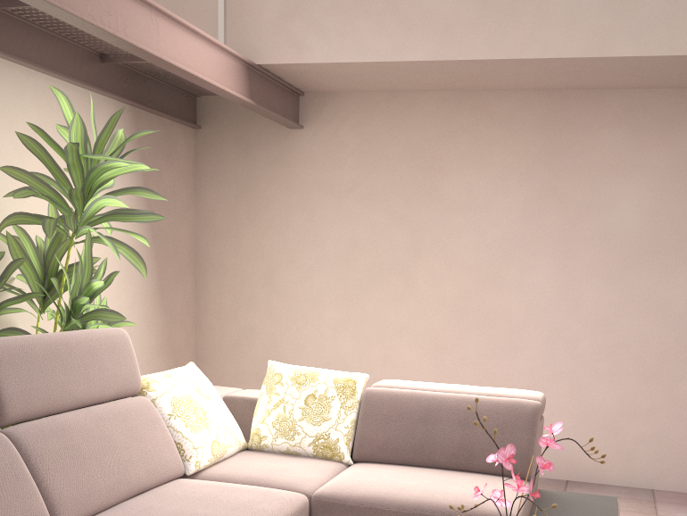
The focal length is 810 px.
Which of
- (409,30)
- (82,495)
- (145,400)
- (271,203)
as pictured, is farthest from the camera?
(271,203)

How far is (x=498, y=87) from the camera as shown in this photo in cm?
489

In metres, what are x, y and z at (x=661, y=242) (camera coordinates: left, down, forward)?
(-1.79, -0.09, 4.63)

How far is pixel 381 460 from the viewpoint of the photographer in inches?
134

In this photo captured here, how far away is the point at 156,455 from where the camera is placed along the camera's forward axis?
294 centimetres

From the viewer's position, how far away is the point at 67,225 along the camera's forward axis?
3.19 meters

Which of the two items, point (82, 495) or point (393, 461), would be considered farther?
point (393, 461)

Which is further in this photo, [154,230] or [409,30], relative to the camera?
[154,230]

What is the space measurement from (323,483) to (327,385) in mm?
575

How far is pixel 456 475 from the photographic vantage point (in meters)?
3.19

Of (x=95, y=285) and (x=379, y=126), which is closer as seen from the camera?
(x=95, y=285)

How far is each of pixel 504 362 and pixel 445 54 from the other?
5.73 ft

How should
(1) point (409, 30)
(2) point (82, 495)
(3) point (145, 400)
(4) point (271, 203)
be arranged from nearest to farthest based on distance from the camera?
(2) point (82, 495), (3) point (145, 400), (1) point (409, 30), (4) point (271, 203)

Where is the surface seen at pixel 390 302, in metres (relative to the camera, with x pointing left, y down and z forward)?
(-0.29, 0.27, 5.12)

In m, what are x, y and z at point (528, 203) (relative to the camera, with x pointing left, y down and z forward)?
(-1.08, -0.31, 4.87)

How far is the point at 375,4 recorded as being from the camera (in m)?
4.48

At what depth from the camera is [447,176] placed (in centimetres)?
503

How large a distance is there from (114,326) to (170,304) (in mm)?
1659

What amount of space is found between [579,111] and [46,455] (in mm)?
3534

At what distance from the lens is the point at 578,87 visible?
475 cm

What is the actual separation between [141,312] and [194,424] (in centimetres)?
183

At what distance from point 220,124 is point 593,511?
343 centimetres

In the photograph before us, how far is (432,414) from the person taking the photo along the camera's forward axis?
3411mm
